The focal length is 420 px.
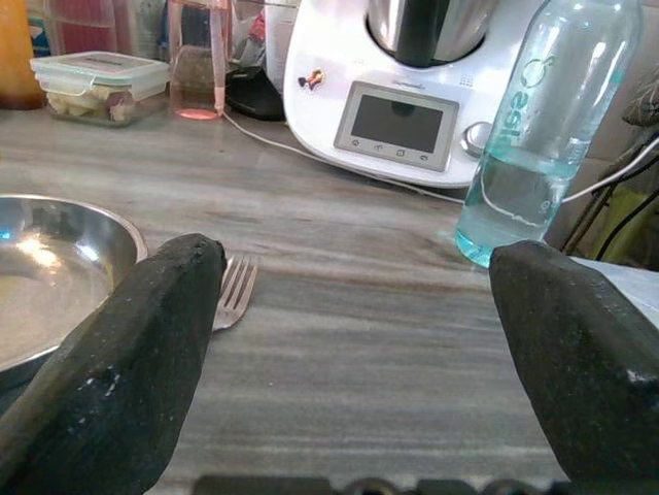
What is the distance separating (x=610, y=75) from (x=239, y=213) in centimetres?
27.6

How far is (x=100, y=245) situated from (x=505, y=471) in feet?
0.758

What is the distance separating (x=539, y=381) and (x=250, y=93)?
0.603m

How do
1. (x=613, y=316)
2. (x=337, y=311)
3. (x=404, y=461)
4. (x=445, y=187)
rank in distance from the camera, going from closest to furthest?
(x=613, y=316) → (x=404, y=461) → (x=337, y=311) → (x=445, y=187)

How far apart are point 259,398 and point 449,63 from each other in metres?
0.419

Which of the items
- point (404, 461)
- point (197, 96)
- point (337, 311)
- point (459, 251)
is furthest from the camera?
point (197, 96)

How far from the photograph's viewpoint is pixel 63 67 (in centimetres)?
45.8

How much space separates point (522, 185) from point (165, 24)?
0.610m

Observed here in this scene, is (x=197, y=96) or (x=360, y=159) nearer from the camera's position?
(x=360, y=159)

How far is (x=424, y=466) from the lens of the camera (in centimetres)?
16.8

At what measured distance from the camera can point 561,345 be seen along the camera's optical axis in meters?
0.072

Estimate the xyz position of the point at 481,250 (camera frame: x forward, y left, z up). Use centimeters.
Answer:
(32.6, -12.1, -0.7)

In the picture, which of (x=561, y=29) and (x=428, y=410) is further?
(x=561, y=29)

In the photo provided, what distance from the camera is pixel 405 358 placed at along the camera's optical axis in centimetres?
22.3

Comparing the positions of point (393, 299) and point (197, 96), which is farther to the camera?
point (197, 96)

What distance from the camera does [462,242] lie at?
1.116 ft

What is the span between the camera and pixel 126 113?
0.489 metres

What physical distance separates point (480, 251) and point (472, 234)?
0.58 inches

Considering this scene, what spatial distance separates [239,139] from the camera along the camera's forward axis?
0.519 m

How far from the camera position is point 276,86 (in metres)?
0.627

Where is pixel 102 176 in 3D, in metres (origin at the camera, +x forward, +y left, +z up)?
(0.363, 0.199, 0.056)

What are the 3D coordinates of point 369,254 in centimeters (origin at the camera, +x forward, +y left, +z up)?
(31.8, -3.1, -1.0)

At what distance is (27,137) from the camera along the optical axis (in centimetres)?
41.6
